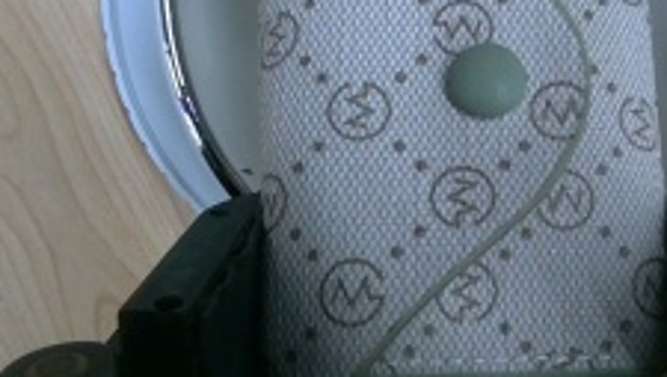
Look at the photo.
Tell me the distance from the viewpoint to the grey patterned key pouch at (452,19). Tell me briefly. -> It's about 8.6cm away.
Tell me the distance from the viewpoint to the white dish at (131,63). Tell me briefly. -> It's about 17.9cm away.
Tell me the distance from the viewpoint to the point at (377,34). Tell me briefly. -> It's about 8.6cm away.
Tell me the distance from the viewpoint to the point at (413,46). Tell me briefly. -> It's about 8.6cm away.
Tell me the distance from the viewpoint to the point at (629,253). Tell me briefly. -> It's about 8.1cm away.
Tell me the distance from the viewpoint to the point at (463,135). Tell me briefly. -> It's about 8.3cm away.
